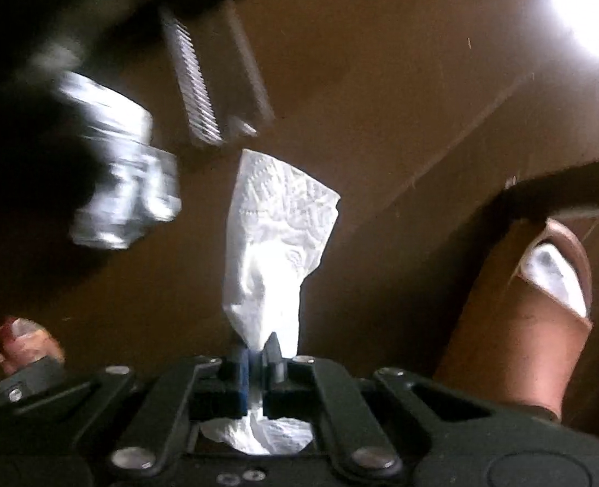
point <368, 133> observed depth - 11.4 inches
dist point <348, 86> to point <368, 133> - 1.5 inches
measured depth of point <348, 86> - 11.3 inches
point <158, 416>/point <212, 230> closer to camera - Point <158, 416>
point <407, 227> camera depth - 11.6 inches
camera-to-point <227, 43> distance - 10.8 inches
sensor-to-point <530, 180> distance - 10.4 inches
